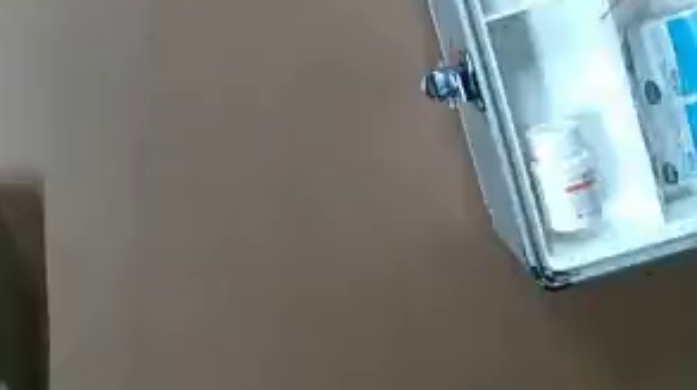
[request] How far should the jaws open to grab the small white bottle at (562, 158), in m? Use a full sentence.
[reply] A grasp on the small white bottle at (562, 158) requires a jaw opening of about 0.03 m.
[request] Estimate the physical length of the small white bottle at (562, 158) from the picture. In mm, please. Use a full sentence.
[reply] The overall length of the small white bottle at (562, 158) works out to 61 mm.
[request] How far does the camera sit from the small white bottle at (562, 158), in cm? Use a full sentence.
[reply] The small white bottle at (562, 158) is at a depth of 50 cm.
